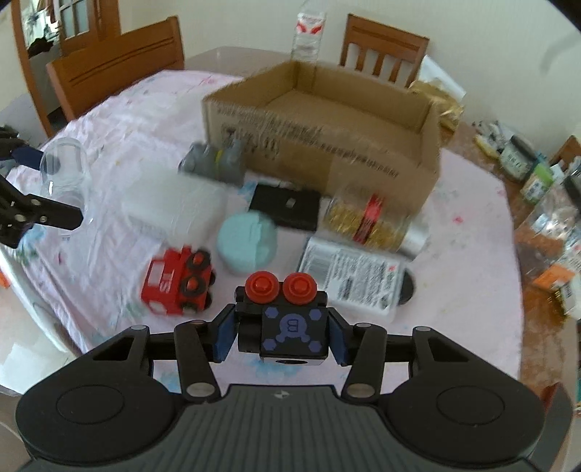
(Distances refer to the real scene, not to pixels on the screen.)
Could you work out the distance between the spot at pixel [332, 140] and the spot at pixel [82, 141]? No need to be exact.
38 centimeters.
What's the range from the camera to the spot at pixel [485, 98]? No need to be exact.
88 centimeters.
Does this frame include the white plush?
No.
